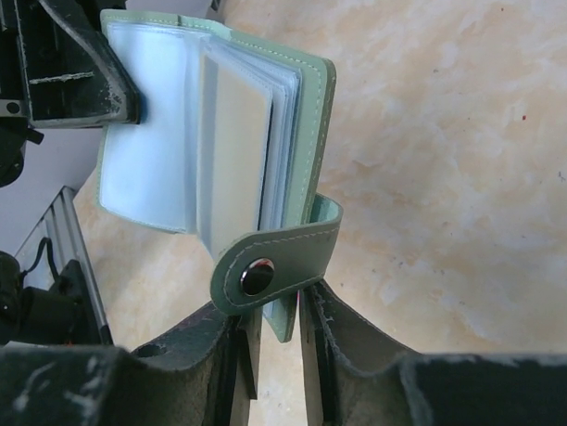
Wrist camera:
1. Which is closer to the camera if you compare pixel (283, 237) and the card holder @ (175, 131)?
pixel (283, 237)
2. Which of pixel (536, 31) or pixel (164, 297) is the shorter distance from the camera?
pixel (536, 31)
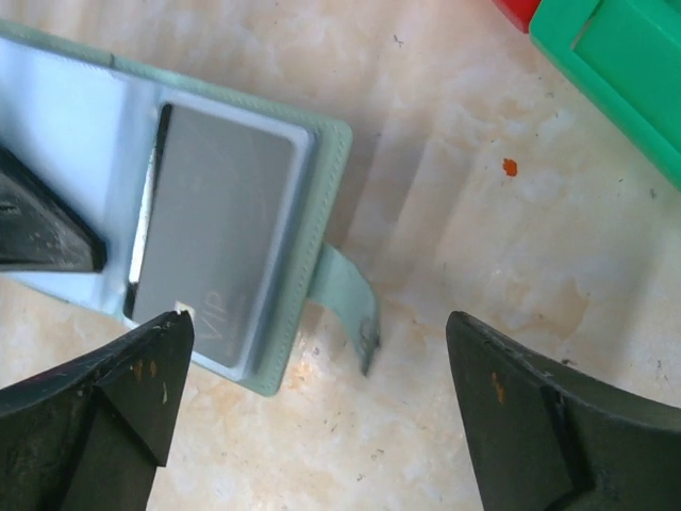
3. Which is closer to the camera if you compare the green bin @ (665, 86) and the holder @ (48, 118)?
the green bin
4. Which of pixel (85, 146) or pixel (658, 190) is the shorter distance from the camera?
pixel (658, 190)
